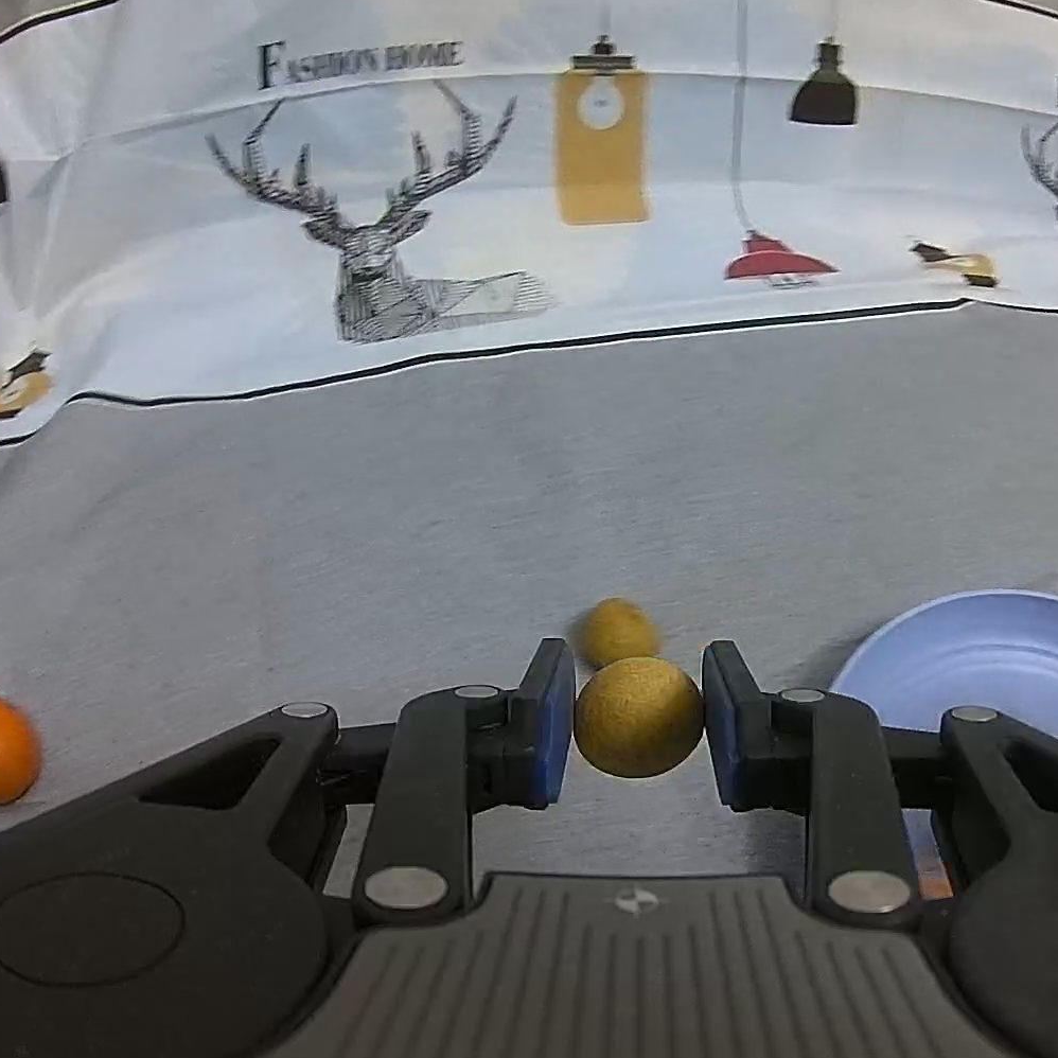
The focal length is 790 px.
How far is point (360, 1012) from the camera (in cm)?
4.5
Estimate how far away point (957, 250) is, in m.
0.569
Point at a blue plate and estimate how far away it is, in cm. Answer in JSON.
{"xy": [1048, 660], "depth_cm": 29.7}
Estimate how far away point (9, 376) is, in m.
0.357
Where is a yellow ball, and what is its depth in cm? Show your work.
Location: (637, 709)
Opposite edges: (638, 657), (638, 777)
Size in the image = 777 − 657 = 120 px
Real size ≈ 2.2 cm
Depth = focal length × real size ÷ size in the image = 790 × 2.2 ÷ 120 = 14.5 cm
